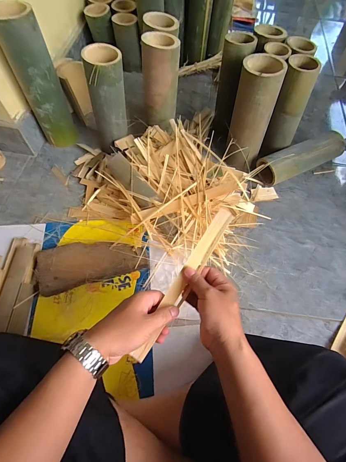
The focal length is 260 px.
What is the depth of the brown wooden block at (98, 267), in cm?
61.4
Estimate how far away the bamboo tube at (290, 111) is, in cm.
72.1
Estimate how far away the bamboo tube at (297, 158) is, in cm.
79.3
